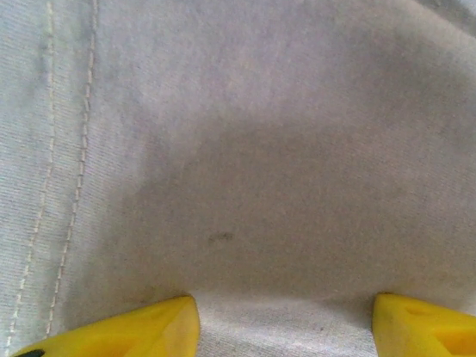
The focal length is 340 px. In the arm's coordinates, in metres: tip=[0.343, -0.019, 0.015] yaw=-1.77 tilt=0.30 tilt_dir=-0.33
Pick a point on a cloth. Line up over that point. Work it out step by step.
Cloth: at (281, 151)
Going straight down, the gripper lands at: (284, 307)
Offset right in the image: about 0.000 m
Offset up in the image: about 0.045 m
Image right, in the arm's axes = (cos(yaw), sin(yaw)) = (cos(-1.77), sin(-1.77)) = (-0.198, -0.980)
Image up, in the arm's axes = (-sin(yaw), cos(yaw)) = (0.980, -0.198)
Move = offset right * image right + offset up * image up = 0.000 * (-0.198, -0.980) + 0.045 * (0.980, -0.198) = (0.044, -0.009) m
Goal = tip + move = (0.343, -0.019) + (0.044, -0.009) = (0.387, -0.028) m
Distance to move = sqrt(0.044^2 + (-0.009)^2) = 0.045 m
Lined up before moving (within 0.02 m)? 0.045 >= 0.02, so no
